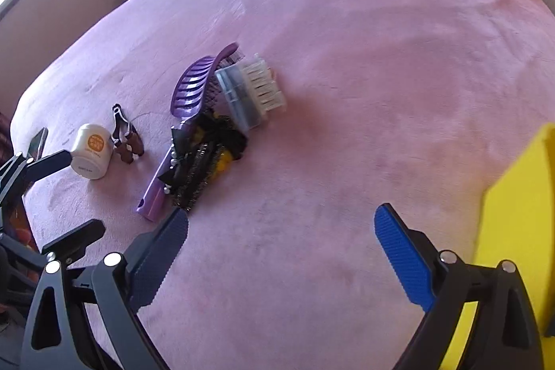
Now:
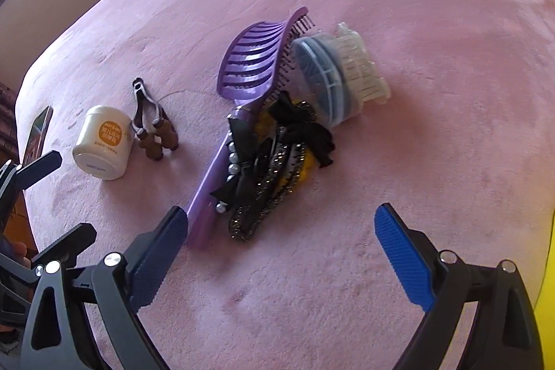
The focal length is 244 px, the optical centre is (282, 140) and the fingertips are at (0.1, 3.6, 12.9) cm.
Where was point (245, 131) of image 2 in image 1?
[182, 137]
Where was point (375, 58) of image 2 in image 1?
[289, 77]
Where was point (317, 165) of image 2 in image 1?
[231, 159]
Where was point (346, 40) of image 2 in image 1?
[254, 67]
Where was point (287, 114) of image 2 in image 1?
[210, 124]
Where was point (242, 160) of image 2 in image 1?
[179, 156]
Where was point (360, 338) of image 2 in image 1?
[261, 287]
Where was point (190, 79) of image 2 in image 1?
[154, 103]
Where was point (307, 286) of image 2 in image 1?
[221, 244]
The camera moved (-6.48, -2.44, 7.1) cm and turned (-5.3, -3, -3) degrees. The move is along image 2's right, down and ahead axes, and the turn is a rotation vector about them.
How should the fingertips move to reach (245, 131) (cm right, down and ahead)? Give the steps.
Same point in image 1: (182, 137)
Lens distortion: too large to triangulate
Estimated depth ≈ 16.7 cm
Right of the camera = (x - centre x) × depth / focal length = (245 - 282) × 16.7 / 244 = -2.5 cm
Down from the camera = (y - centre y) × depth / focal length = (131 - 140) × 16.7 / 244 = -0.6 cm
Offset = (right, down, depth) - fingertips = (-2.5, -0.6, 16.7) - (0.1, 3.6, 12.9) = (-2.6, -4.2, 3.8) cm
Is that point where the fingertips would close? no
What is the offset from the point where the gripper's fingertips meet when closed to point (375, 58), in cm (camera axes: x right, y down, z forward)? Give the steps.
Same point in image 1: (289, 77)
Lens distortion: too large to triangulate
Estimated depth ≈ 22.6 cm
Right of the camera ≈ 9.4 cm
Down from the camera ≈ -8.3 cm
Offset = (right, down, depth) - fingertips = (9.4, -8.3, 22.6) - (0.1, 3.6, 12.9) = (9.3, -11.9, 9.7) cm
Is that point where the fingertips would close? no
